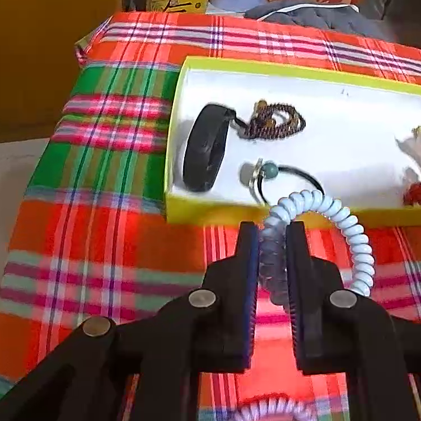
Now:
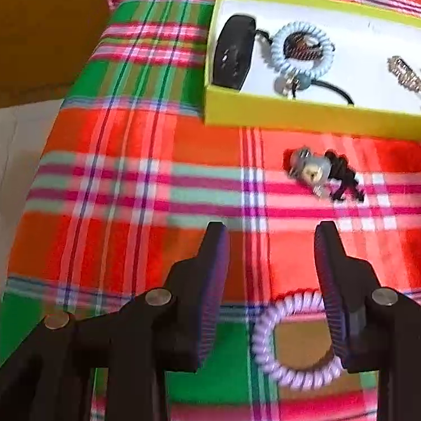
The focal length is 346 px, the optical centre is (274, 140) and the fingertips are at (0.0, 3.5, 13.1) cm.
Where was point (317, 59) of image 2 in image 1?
[286, 138]
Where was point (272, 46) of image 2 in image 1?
[238, 126]
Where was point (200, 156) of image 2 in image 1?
[163, 260]
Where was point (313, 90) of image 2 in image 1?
[280, 178]
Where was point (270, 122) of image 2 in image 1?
[235, 221]
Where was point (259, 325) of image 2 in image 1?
out of view
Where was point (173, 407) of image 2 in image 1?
out of view
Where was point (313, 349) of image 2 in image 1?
out of view
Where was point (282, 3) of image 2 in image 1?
[252, 72]
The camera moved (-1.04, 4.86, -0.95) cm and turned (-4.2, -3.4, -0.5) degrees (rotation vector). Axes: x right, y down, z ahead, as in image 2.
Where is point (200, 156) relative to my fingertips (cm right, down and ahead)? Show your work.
Same point in image 1: (163, 260)
Lens distortion: too large to triangulate
Depth ~ 21.4 cm
Right of the camera = (x - centre x) * depth / focal length = (200 - 274) * 21.4 / 346 = -4.6 cm
Down from the camera = (y - centre y) * depth / focal length = (156 - 140) * 21.4 / 346 = 1.0 cm
From the fingertips = (right, down, depth) - fingertips = (-4.6, 1.0, 21.4) - (0.0, 3.5, 13.1) = (-4.6, -2.5, 8.3) cm
Is that point where the fingertips would close? no
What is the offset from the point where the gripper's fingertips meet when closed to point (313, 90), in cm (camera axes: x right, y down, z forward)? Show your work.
Same point in image 1: (280, 178)
Lens distortion: small
With the camera's turn undone = (280, 178) rotated by (4.2, 3.4, 0.5) degrees = (300, 153)
Disparity in y = 153 - 90 = 63 px
Pixels from centre = 153 - 140 = 13 px
Depth = (focal length * move down - pixels from centre * move ahead) / disparity = (346 * 4.86 - 13 * (-0.95)) / 63 = (1681.56 - (-12.35)) / 63 = 1693.91 / 63 = 26.9 cm
Right of the camera = (x - centre x) * depth / focal length = (313 - 274) * 26.9 / 346 = 3.0 cm
Down from the camera = (y - centre y) * depth / focal length = (90 - 140) * 26.9 / 346 = -3.9 cm
From the fingertips = (right, down, depth) - fingertips = (3.0, -3.9, 26.9) - (0.0, 3.5, 13.1) = (3.0, -7.4, 13.8) cm
Is that point where the fingertips would close? no
